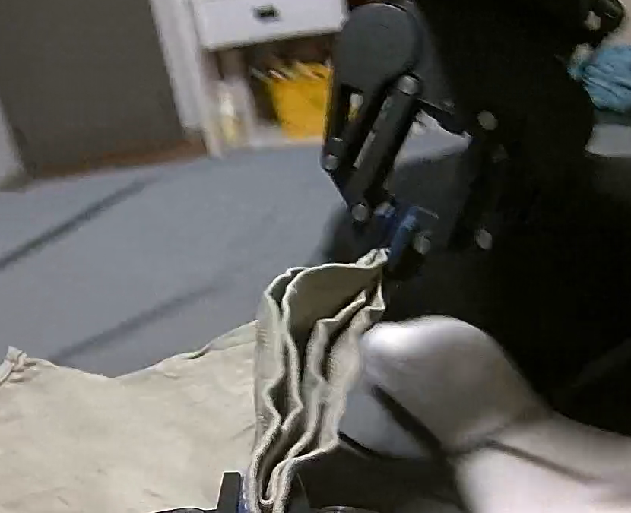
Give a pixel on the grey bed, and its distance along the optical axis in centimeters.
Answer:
(79,248), 64.7 centimeters

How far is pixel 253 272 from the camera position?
0.536 metres

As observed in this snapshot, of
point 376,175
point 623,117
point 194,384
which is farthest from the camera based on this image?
point 623,117

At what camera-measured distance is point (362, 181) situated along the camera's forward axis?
0.855 feet

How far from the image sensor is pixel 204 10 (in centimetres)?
198.2

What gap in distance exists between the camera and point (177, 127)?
272.0cm

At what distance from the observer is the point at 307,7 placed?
6.461ft

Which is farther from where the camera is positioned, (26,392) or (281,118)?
(281,118)

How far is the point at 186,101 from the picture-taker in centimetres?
265.2

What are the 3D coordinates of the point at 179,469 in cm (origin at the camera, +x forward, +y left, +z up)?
(31.5, 8.0, -12.6)

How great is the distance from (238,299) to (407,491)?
0.813 ft

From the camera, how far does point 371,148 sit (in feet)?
0.847

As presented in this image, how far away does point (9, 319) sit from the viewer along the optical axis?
0.521m

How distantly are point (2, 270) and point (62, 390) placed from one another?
319mm

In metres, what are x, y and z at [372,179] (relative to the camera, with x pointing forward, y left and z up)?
(0.259, -0.026, 0.035)

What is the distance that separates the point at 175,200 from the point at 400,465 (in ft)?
1.678

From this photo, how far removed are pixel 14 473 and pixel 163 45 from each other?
254.9 cm

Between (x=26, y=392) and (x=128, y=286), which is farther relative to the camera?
(x=128, y=286)
